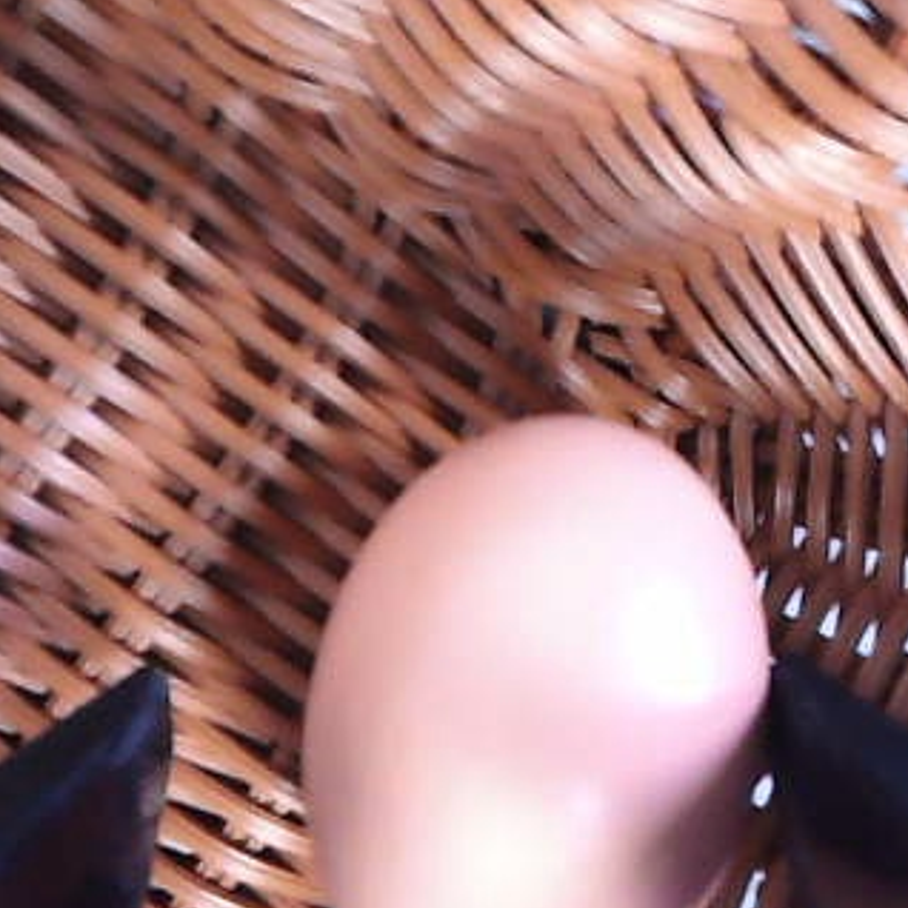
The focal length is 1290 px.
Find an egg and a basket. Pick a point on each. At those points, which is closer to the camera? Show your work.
Egg: pixel (538, 695), depth ~ 10.8 cm
Basket: pixel (4, 355), depth ~ 13.6 cm
Compare the depths: 10.8 < 13.6
Answer: egg
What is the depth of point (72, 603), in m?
0.143
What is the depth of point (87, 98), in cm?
13.4
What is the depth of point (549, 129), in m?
0.124
